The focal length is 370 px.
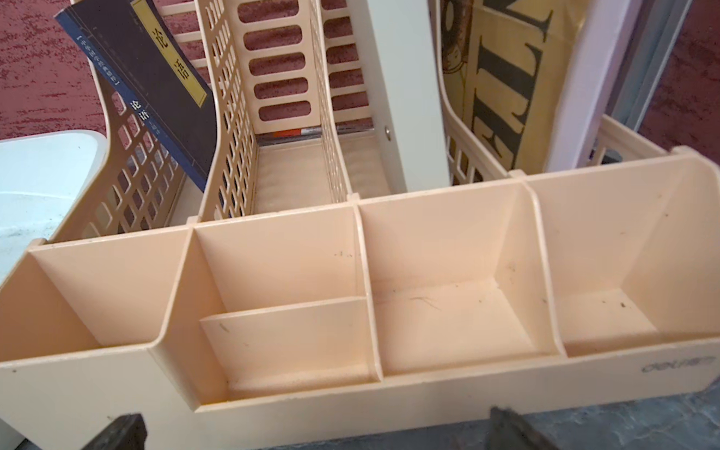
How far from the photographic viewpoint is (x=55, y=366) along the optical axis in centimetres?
12.0

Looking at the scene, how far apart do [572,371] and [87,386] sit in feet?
0.671

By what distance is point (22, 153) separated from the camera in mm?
291

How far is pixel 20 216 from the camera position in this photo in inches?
12.19

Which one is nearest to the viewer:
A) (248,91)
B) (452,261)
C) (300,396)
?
(300,396)

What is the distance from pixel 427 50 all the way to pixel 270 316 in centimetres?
12.8

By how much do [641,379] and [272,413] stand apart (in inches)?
6.76

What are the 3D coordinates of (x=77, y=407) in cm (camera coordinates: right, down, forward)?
(-11.8, 7.1, 13.6)

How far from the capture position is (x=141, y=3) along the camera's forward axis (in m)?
0.291

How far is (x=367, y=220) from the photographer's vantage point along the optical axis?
0.188 meters

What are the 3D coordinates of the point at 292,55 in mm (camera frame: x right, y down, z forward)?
(-77, -174, 401)

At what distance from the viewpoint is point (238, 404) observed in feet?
0.507

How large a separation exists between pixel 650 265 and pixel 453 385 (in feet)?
0.463

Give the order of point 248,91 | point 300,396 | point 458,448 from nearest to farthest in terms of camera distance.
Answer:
point 300,396 → point 458,448 → point 248,91

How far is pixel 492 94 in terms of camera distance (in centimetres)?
24.7

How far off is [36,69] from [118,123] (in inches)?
10.65

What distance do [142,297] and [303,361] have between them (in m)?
0.094

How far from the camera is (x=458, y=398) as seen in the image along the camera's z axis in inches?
7.03

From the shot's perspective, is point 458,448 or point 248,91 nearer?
point 458,448

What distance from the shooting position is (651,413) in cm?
20.0

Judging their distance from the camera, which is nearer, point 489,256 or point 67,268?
point 67,268

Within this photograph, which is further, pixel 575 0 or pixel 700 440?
pixel 700 440

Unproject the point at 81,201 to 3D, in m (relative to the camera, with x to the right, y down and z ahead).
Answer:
(-0.173, -0.013, 0.205)
